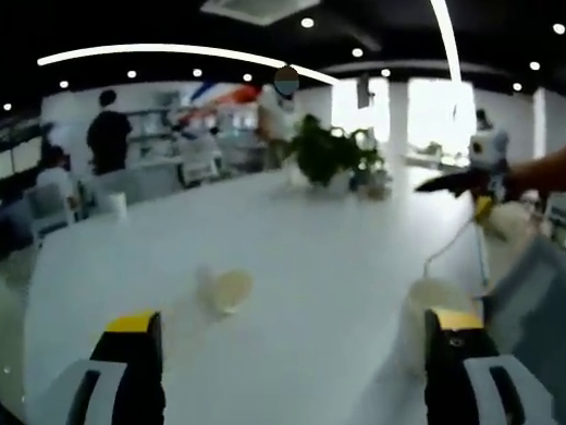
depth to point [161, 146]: 434.1 centimeters
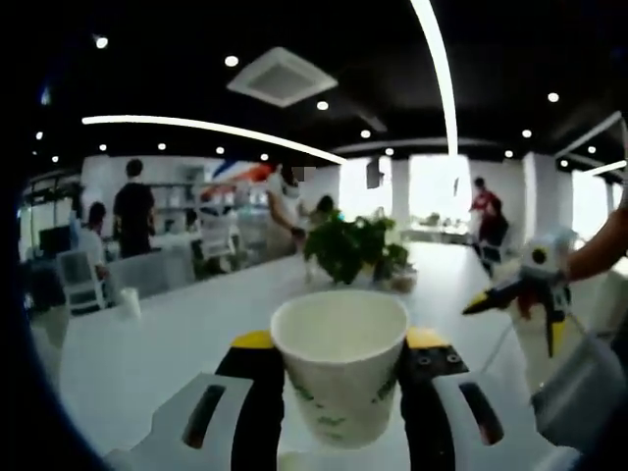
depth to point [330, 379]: 7.2 centimeters
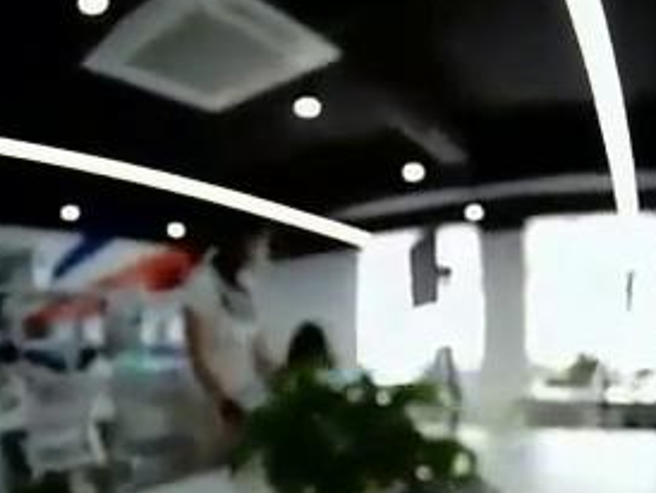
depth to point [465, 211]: 563.4 centimeters
